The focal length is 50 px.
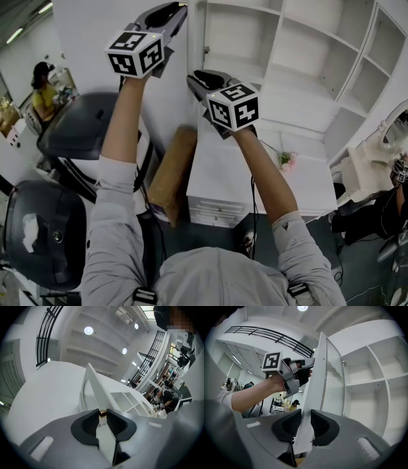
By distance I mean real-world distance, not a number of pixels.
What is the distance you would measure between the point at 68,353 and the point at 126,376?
6.38 m

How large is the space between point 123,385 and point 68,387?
6.051 feet

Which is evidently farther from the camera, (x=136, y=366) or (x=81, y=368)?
(x=136, y=366)

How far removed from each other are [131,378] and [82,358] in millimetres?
6261

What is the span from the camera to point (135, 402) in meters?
0.82

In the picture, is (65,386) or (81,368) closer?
(65,386)

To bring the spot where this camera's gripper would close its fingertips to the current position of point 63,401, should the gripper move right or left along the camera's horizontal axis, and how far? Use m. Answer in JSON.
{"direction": "left", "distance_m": 0.485}

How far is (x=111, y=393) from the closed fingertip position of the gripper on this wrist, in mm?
581

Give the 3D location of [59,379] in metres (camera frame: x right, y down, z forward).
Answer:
(-0.800, -0.143, 0.717)

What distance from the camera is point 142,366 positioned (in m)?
3.65

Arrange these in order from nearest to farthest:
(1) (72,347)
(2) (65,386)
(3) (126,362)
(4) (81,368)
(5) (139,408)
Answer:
(2) (65,386) < (5) (139,408) < (4) (81,368) < (1) (72,347) < (3) (126,362)

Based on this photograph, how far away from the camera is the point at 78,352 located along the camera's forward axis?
9.989 feet

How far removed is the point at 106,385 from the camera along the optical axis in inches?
48.93

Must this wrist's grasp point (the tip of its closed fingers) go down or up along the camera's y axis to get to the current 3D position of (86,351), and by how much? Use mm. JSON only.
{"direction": "up", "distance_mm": 2837}

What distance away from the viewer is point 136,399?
81.4 cm

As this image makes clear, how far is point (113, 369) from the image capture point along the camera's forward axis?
5251 mm

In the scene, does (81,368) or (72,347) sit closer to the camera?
(81,368)

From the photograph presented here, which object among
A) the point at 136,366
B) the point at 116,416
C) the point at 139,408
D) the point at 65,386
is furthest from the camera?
the point at 136,366

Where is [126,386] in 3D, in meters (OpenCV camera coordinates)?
(1.097, 0.000, 1.998)

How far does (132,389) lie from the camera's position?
6.697ft

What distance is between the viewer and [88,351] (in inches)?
128.15

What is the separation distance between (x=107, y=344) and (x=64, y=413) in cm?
490.1

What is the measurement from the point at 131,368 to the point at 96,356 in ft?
13.56

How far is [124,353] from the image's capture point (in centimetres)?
355.0

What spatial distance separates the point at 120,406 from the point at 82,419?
87.9 centimetres

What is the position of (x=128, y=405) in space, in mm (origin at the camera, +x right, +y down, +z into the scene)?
(413, 295, 684)

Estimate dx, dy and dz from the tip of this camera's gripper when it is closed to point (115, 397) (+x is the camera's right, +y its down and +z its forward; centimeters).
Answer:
(23.8, 14.9, 73.1)
